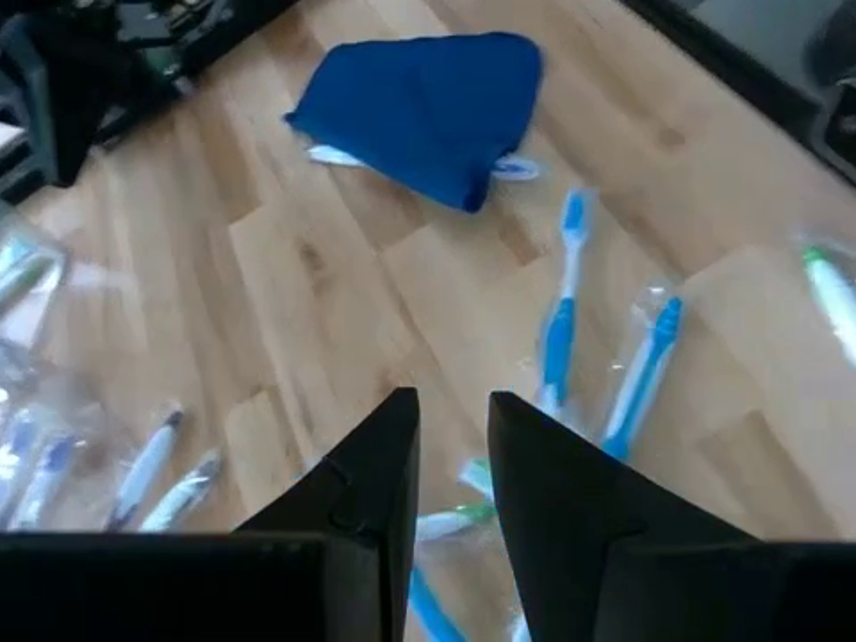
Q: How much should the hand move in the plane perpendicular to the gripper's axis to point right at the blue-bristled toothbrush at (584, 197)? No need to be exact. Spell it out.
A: right nine centimetres, up one centimetre
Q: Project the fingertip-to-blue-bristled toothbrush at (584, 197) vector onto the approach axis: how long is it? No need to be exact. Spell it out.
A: twenty-four centimetres
